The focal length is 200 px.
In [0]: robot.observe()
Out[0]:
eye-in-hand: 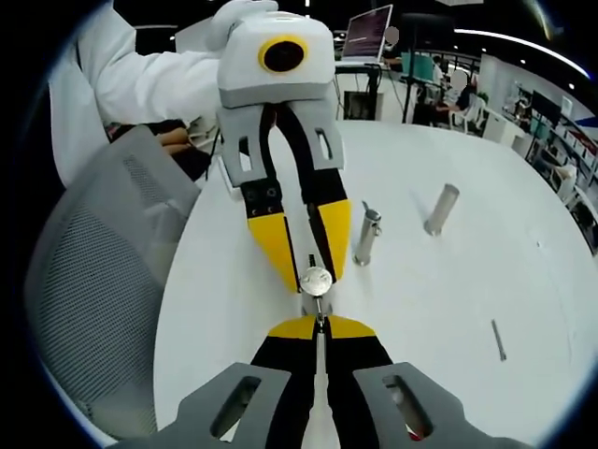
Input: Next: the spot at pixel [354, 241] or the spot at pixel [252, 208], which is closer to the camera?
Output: The spot at pixel [252, 208]
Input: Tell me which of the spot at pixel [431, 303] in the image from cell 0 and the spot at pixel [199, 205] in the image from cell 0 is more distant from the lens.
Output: The spot at pixel [199, 205] in the image from cell 0
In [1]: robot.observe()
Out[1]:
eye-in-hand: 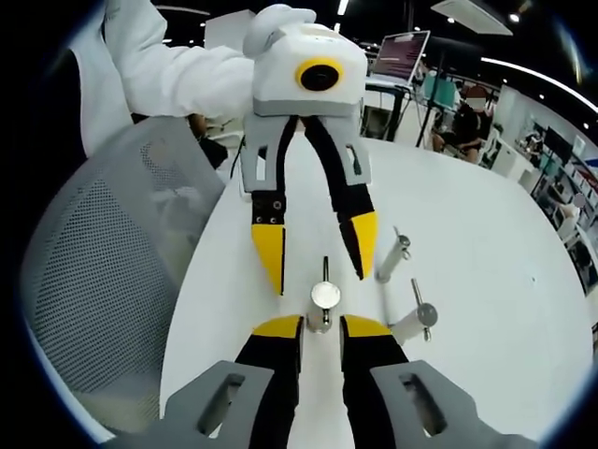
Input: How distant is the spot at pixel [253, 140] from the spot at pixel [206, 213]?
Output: 194 millimeters
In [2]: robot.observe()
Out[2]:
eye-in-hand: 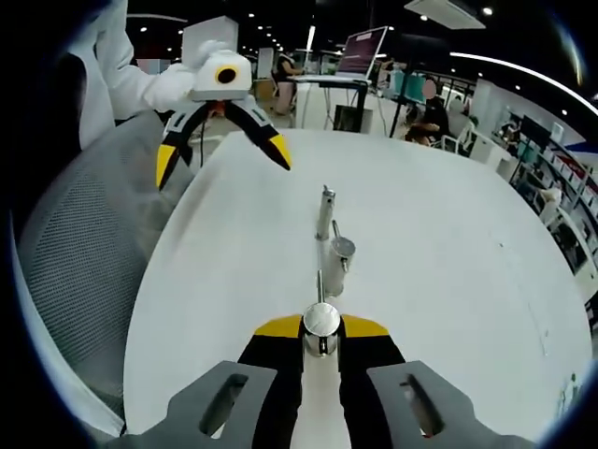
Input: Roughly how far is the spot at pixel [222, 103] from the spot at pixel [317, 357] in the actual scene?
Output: 325 millimeters
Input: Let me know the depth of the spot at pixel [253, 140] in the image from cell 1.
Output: 123 millimeters
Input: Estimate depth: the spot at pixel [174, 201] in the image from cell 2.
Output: 281 millimeters
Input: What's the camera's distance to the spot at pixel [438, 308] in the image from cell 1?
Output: 177 millimeters
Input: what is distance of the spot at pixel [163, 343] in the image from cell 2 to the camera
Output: 124 millimeters
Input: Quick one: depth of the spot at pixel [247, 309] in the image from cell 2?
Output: 167 millimeters
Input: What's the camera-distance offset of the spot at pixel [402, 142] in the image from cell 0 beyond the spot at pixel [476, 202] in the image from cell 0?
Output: 140 millimeters
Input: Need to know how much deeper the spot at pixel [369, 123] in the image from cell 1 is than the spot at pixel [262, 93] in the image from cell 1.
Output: 1865 millimeters
